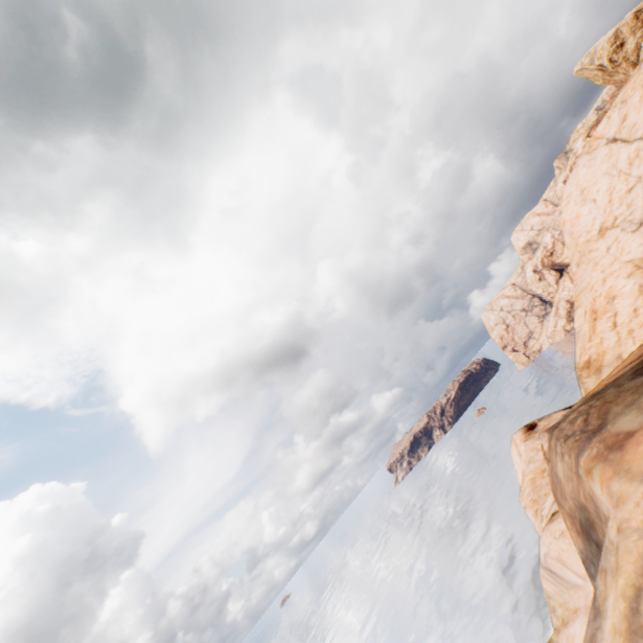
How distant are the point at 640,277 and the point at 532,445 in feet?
43.0

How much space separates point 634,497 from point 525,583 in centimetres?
5811

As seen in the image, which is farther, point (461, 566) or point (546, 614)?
point (461, 566)

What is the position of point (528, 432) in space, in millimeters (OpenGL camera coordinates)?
(14857, -7947, -23868)

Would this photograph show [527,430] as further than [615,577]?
Yes

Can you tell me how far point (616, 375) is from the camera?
8167mm

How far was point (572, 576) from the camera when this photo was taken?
11.0m

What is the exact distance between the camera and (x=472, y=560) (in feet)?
208

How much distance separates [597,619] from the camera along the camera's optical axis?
16.8ft

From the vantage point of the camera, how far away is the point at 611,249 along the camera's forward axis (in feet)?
43.6

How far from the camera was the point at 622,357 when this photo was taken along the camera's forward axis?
39.7 ft

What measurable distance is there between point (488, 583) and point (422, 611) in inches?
808

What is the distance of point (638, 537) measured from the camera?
4.88 meters

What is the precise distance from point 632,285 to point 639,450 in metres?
9.43

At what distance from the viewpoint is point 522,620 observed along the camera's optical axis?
138 feet

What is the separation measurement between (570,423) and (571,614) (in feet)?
25.6

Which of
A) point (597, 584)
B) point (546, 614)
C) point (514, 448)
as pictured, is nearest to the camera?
point (597, 584)

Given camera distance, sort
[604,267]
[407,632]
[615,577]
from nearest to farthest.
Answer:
[615,577] < [604,267] < [407,632]

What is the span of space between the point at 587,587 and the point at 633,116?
56.3 ft

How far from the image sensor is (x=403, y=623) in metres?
69.3

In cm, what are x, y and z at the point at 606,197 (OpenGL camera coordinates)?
(1174, 509, -1370)

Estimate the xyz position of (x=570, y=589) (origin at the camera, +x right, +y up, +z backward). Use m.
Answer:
(8.24, -8.85, -11.01)

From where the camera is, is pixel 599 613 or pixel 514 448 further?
pixel 514 448
